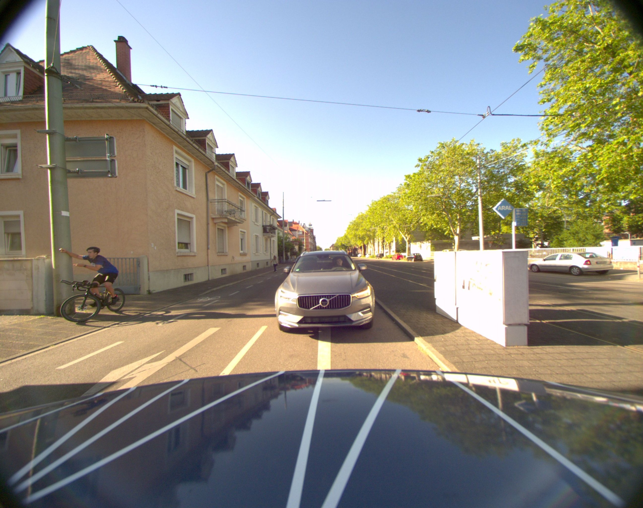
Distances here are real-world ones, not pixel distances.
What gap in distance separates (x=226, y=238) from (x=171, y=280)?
6629 mm

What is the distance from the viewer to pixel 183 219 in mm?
11963

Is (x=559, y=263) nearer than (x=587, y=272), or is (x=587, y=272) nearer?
(x=587, y=272)

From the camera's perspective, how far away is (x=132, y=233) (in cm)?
923

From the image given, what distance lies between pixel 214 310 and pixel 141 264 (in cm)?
435

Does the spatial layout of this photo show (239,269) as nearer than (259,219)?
Yes

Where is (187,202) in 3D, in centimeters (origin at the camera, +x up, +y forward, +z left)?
(287, 1191, 715)

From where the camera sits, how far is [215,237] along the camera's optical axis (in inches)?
591

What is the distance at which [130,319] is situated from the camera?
637 centimetres

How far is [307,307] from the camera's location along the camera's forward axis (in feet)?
12.5

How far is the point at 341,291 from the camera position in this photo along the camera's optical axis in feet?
13.4

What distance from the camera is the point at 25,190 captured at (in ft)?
30.2

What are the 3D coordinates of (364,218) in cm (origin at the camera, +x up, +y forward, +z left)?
(1238, 7447, -1360)

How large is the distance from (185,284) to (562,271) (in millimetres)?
22703

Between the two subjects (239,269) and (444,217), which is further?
(444,217)

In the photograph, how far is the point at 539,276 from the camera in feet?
45.0

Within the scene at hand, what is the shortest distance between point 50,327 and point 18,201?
7946 millimetres

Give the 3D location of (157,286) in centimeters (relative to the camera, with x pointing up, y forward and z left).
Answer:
(-129, 970, 712)

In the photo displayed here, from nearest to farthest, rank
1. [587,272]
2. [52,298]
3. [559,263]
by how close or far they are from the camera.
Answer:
[52,298] < [587,272] < [559,263]

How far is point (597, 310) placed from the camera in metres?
5.49

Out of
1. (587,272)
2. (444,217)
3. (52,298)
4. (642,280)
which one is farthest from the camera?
(444,217)

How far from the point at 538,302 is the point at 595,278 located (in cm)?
1147

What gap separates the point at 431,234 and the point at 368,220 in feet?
67.2
